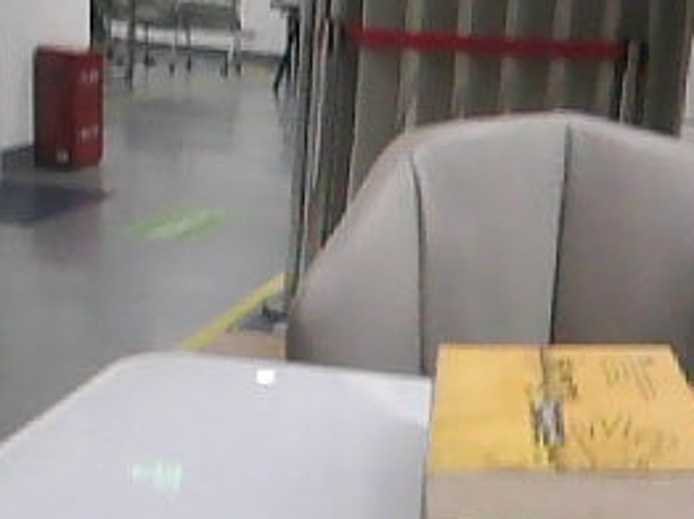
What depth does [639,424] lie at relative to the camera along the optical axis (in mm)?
650

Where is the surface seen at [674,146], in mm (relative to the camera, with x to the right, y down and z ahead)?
(306, -107, 1208)

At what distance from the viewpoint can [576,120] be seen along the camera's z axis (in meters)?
1.240

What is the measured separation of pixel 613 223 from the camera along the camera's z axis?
1.199 meters

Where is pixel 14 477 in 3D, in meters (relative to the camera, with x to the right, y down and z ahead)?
(-0.177, 0.119, 0.732)

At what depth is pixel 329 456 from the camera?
784 millimetres

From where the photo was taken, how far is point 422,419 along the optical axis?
0.854 metres

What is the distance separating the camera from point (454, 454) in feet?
2.039

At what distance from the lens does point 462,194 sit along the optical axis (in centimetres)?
118.6

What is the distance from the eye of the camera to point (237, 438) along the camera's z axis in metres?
0.809

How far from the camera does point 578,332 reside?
1.203 m
